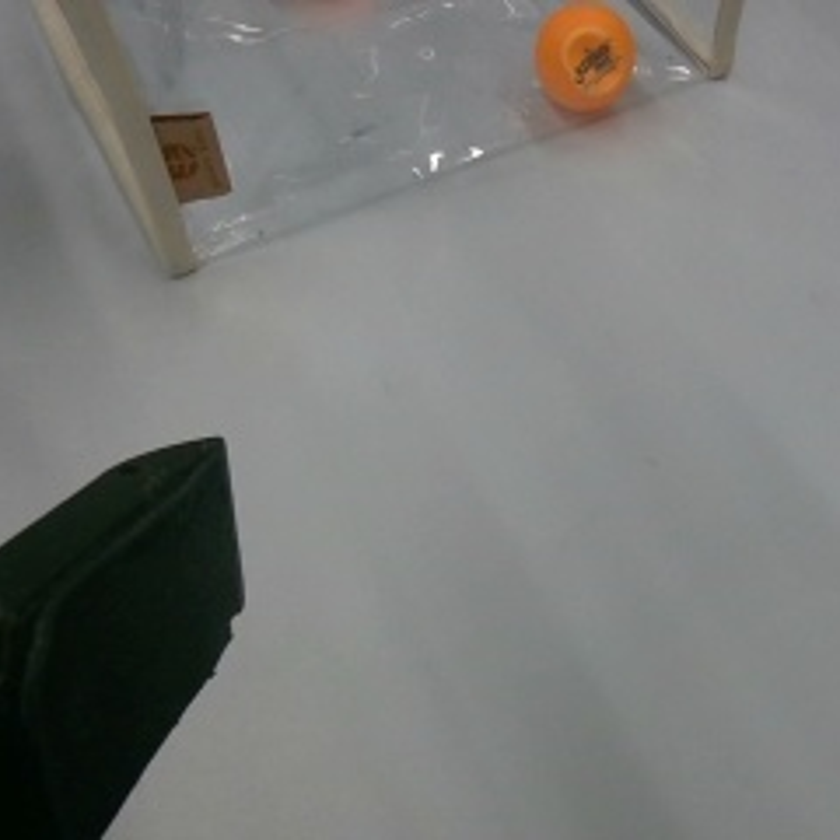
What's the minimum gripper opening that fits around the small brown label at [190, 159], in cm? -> Something like 1.7 centimeters.
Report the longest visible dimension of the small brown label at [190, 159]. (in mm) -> Looks like 28 millimeters.
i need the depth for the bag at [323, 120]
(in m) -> Around 0.311 meters.
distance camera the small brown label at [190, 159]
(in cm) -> About 24.1 centimeters from the camera.
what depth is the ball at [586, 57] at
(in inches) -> Roughly 11.6 inches.
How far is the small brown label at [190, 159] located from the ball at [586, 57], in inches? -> About 6.0 inches.
